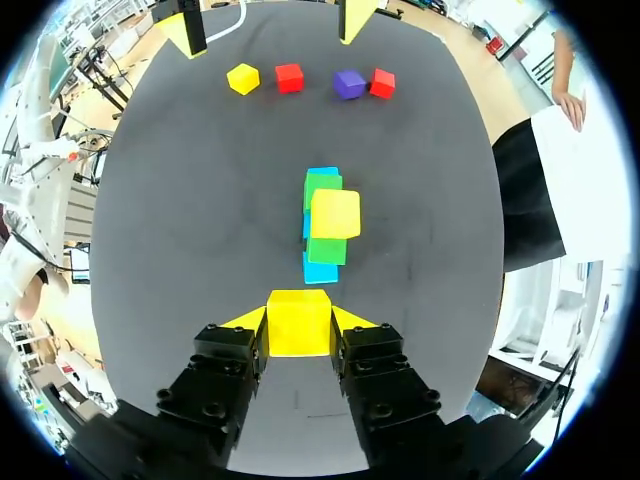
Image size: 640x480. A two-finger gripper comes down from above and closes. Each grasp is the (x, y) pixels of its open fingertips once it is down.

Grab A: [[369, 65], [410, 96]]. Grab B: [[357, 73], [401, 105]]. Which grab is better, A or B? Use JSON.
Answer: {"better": "B", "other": "slips"}

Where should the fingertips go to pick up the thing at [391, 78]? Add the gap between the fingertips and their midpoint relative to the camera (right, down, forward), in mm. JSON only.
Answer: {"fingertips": [[362, 81], [396, 92]], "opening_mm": 52, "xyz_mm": [106, -212, 239]}

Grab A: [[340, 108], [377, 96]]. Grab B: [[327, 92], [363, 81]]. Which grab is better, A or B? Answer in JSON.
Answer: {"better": "B", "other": "slips"}

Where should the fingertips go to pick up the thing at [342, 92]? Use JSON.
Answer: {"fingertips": [[328, 74], [362, 105]]}

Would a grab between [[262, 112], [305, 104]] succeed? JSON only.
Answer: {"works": false, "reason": "misses"}

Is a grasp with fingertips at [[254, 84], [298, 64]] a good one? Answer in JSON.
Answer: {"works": false, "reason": "slips"}

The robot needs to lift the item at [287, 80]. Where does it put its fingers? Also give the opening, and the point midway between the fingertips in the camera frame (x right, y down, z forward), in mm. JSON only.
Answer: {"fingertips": [[269, 85], [308, 79]], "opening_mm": 53, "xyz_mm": [-24, -203, 232]}

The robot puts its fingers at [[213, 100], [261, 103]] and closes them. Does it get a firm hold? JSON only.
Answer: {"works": false, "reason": "misses"}

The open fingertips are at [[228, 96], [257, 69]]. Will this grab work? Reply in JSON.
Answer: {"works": true}

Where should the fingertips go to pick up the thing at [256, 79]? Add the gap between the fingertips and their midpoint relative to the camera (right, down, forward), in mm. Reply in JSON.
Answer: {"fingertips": [[222, 82], [269, 83]], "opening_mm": 70, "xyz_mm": [-84, -207, 229]}

